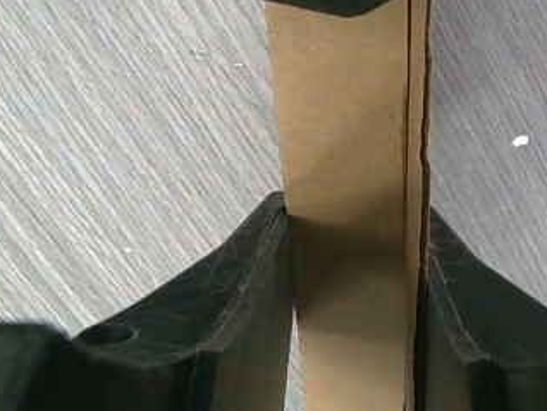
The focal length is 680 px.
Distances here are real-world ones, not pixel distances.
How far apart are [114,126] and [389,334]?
127 mm

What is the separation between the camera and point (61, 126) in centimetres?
22.4

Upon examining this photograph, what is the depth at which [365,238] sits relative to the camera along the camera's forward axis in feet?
0.397

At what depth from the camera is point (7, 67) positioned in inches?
8.58

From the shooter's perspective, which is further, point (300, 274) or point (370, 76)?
point (300, 274)

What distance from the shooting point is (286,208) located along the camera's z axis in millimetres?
127

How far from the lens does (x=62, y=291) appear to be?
24.9cm

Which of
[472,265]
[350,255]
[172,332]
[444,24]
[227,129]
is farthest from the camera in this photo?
[227,129]

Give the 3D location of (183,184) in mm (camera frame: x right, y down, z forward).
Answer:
(-29, -7, 226)

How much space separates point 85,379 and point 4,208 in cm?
20.9

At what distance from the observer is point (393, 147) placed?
0.111 m

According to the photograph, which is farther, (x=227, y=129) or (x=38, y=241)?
(x=38, y=241)

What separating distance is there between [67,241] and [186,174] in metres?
0.049

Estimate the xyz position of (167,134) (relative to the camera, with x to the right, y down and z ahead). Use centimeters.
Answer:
(-3.3, -2.3, 22.0)

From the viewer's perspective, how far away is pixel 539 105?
19.9cm

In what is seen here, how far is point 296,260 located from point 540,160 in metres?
0.114

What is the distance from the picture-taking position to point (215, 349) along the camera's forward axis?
0.070 m

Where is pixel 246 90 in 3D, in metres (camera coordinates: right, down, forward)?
(-0.008, -0.036, 0.210)

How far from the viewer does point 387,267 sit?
122 millimetres

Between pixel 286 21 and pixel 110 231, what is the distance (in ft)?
0.485

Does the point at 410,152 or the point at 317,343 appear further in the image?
the point at 317,343

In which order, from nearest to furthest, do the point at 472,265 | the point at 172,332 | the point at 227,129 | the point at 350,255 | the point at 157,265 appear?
the point at 172,332, the point at 472,265, the point at 350,255, the point at 227,129, the point at 157,265

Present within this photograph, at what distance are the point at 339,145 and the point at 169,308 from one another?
42mm
